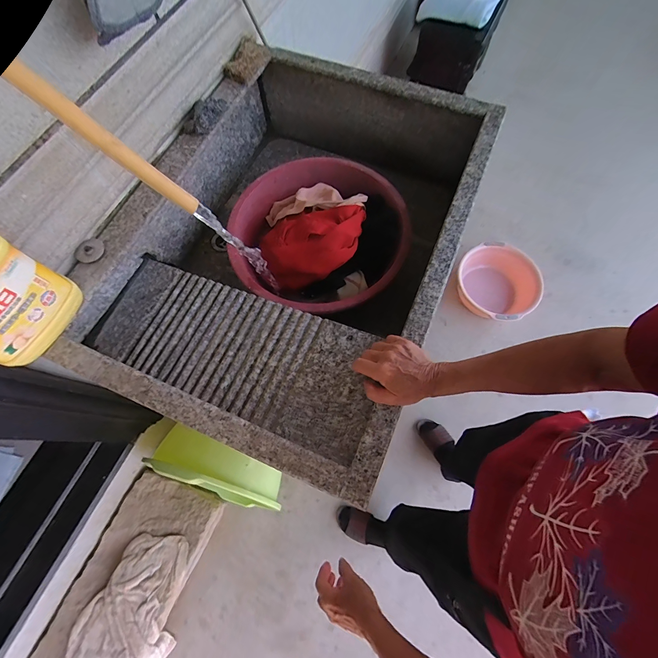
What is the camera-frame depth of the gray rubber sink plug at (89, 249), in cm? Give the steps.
Opposite edges: (75, 250), (105, 250)
True span parallel to the image plane ~ 5.1 cm
Span in the image = 105 - 75 = 30 px
Focal length ~ 330 px
Distance = focal length * true span / span in the image = 330 * 5.1 / 30 = 56.1 cm
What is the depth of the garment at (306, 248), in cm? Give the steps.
Opposite edges: (262, 257), (365, 211)
True span parallel to the image plane ~ 22.4 cm
Span in the image = sqrt((365 - 262)**2 + (257 - 211)**2) = 113 px
Distance = focal length * true span / span in the image = 330 * 22.4 / 113 = 65.4 cm
